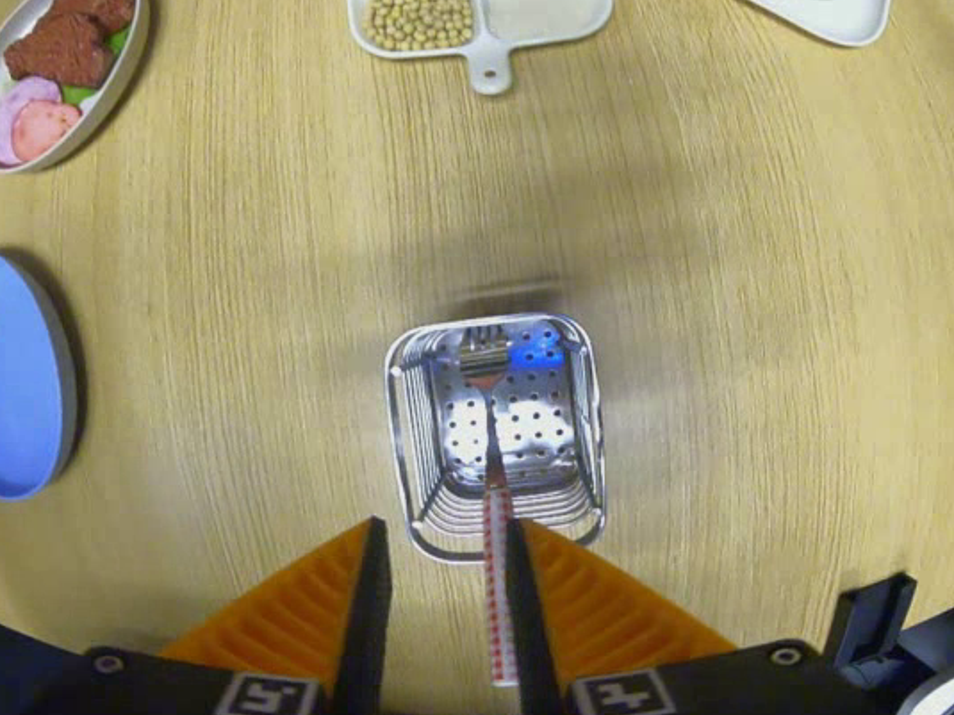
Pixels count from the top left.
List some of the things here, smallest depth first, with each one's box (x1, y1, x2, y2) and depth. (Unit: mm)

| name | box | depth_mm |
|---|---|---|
| spoon | [456, 326, 519, 686] | 266 |
| silver metal tray | [387, 314, 606, 563] | 277 |
| brown meat patty | [4, 12, 112, 87] | 335 |

